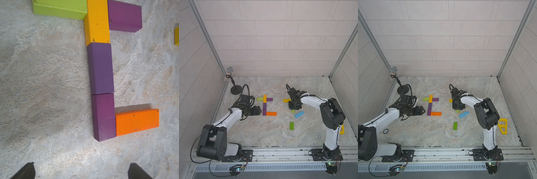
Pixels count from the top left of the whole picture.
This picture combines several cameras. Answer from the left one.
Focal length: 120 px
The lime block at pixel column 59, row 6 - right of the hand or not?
nope
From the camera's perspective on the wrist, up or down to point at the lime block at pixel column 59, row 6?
up
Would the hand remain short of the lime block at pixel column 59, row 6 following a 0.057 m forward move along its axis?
yep
